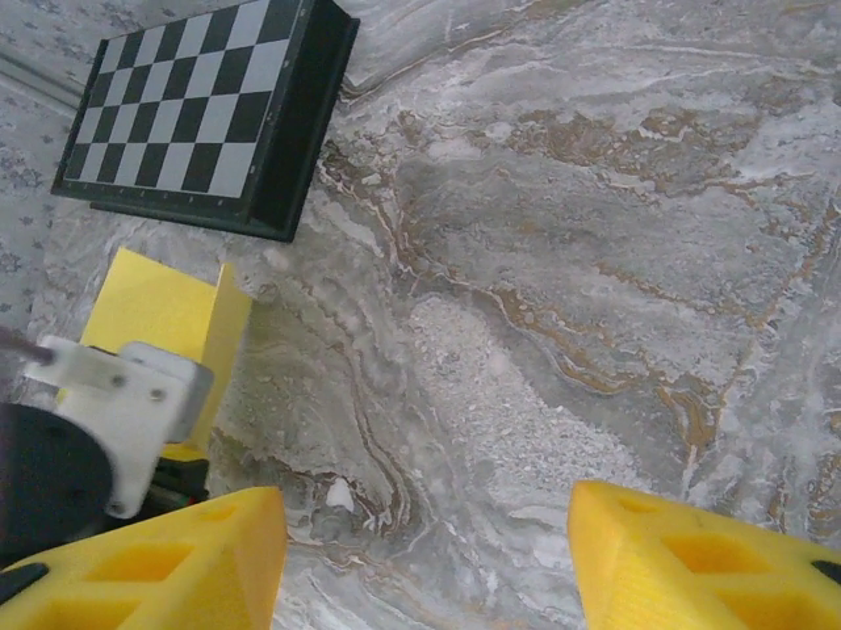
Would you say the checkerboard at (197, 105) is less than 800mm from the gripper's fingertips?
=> Yep
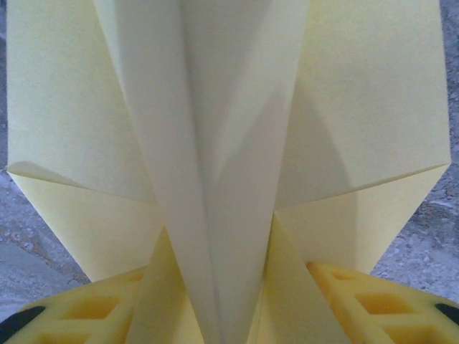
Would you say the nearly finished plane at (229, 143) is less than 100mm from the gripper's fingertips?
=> Yep
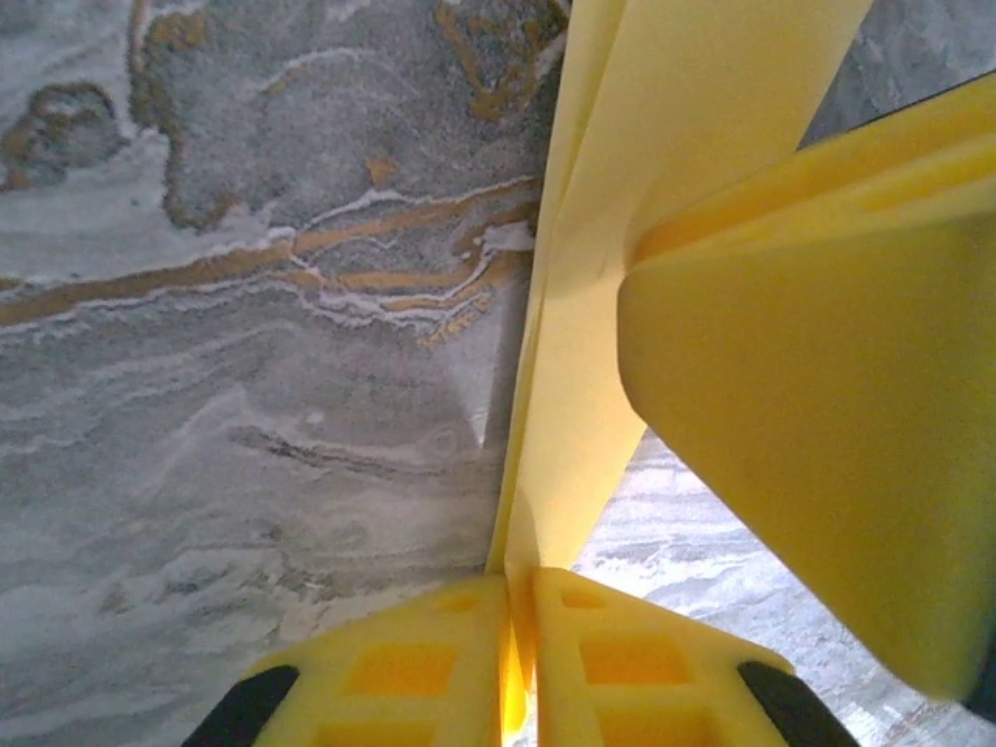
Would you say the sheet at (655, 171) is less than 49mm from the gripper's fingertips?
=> Nope
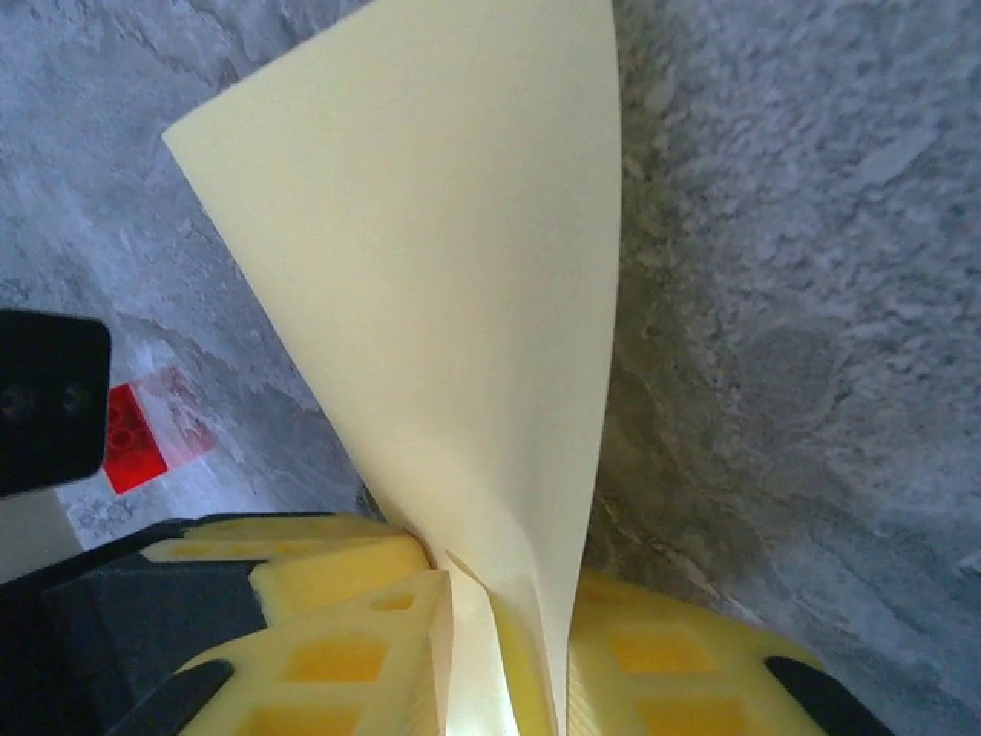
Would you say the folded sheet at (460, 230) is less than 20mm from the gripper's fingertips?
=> Nope
